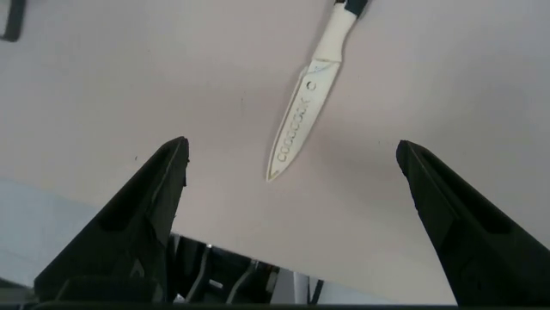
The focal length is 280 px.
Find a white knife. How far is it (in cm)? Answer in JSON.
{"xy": [302, 116], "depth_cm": 24.9}
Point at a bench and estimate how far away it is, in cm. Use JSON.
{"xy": [129, 77], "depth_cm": 27.9}
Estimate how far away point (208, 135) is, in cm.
26.7
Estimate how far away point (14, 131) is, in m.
0.304
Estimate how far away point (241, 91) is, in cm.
26.0
